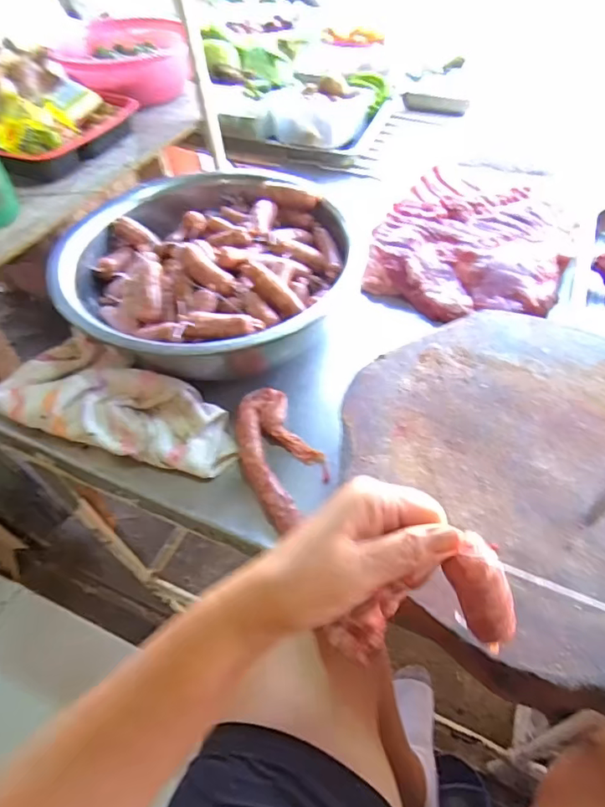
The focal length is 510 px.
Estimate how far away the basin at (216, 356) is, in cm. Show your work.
Edge pixels: (46, 289), (366, 256)
True size ≈ 43.4 cm
Apparent size = √((366 − 46)² + (289 − 256)²) = 322 px
Depth = focal length × true size / apparent size = 510 × 43.4 / 322 = 68.7 cm
